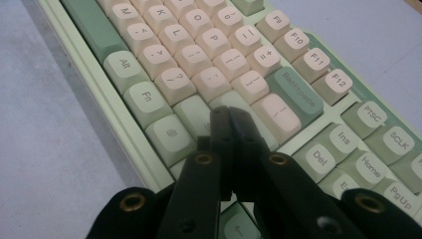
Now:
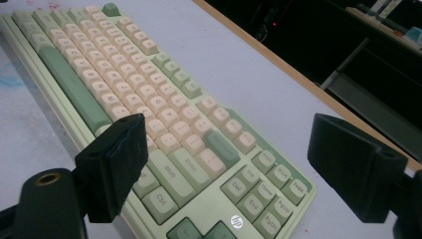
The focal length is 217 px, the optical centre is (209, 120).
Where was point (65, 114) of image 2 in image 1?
[62, 34]
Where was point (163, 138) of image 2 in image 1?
[205, 75]
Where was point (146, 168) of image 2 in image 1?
[179, 122]
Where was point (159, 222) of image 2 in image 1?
hidden
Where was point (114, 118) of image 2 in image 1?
[131, 40]
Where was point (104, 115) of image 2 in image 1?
[116, 36]
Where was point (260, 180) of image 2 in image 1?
[356, 150]
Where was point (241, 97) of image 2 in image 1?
[316, 20]
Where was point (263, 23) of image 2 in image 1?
out of view
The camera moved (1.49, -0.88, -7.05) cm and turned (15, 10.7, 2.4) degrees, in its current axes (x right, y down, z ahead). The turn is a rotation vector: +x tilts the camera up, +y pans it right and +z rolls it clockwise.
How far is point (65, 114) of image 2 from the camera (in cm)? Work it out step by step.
In image 1: (62, 34)
Lens distortion: small
Corrected for the turn = (62, 34) rotated by (-15, -10.7, -2.4) degrees = (4, 94)
Parallax in x = 4 - 65 = -61 px
Pixels from centre = 4 - 209 = -205 px
Depth = (focal length * move right - pixels from centre * move ahead) / parallax = (217 * 1.49 - (-205) * (-7.05)) / (-61) = (323.33 - 1445.25) / (-61) = -1121.92 / (-61) = 18.4 cm
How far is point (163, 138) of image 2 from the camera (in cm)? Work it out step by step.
In image 1: (205, 75)
Lens distortion: small
Corrected for the turn = (205, 75) rotated by (-15, -10.7, -2.4) degrees = (163, 133)
Parallax in y = 133 - 138 = -5 px, too small to triangulate
Depth: about 19.1 cm
